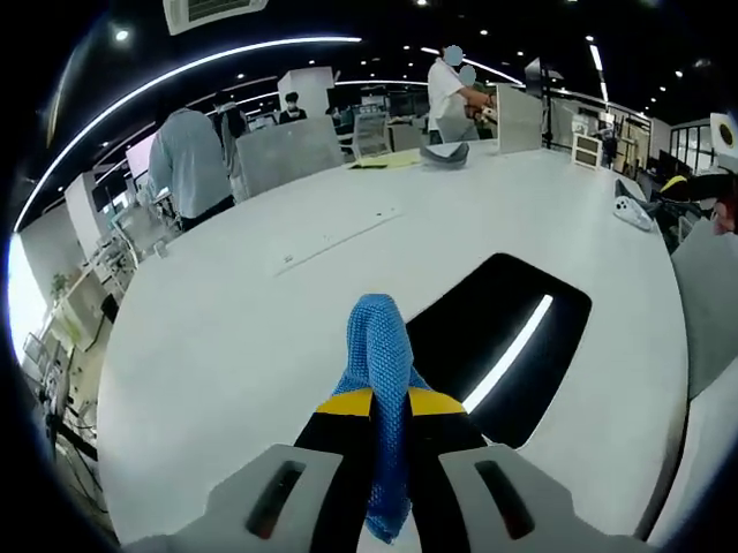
range to the point at x=384, y=166:
0.83 meters
range to the point at x=570, y=312:
0.22 meters
range to the point at x=439, y=224:
0.41 meters
range to the point at x=414, y=99:
4.58 meters
range to the point at x=355, y=288:
0.30 meters
range to the point at x=250, y=411:
0.18 meters
depth to the point at x=543, y=361:
0.18 meters
the point at x=570, y=312 / the point at x=384, y=166 distance:
0.79 meters
